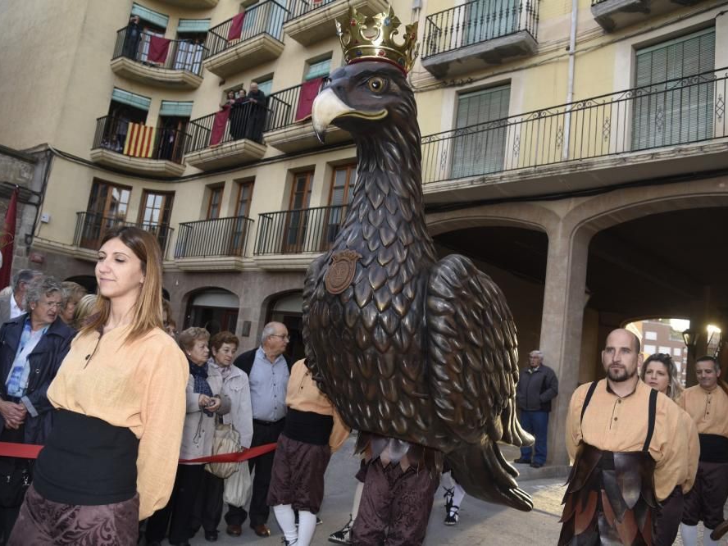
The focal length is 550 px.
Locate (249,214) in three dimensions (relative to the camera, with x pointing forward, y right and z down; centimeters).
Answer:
(1304, -272, -139)

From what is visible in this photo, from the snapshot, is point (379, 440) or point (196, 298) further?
point (196, 298)

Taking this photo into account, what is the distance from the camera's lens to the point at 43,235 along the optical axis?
45.5ft

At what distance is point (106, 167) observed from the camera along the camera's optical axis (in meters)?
14.9

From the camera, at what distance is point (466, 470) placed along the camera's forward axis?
221 cm

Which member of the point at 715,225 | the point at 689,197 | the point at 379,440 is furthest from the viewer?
the point at 715,225

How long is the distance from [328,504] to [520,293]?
9.90m

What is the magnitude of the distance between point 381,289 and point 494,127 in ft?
24.6

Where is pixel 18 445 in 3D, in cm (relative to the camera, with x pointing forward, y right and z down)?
(281, -177, 88)

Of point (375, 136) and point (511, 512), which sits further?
point (511, 512)

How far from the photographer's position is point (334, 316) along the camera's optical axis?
2012 millimetres

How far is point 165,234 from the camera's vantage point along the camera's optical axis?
48.8 feet

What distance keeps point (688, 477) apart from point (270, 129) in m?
11.3

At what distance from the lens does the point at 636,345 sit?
2650 millimetres

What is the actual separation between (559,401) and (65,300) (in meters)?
6.62

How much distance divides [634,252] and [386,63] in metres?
10.2

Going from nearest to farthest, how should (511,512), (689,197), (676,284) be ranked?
(511,512) < (689,197) < (676,284)

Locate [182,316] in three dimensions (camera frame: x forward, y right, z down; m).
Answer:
(14.08, -4.66, 1.10)

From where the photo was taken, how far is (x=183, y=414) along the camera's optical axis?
70.2 inches

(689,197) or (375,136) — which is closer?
(375,136)

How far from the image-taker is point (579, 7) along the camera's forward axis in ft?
29.0

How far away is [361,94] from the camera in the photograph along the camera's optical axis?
2.06m

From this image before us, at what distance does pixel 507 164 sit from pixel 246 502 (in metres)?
7.00
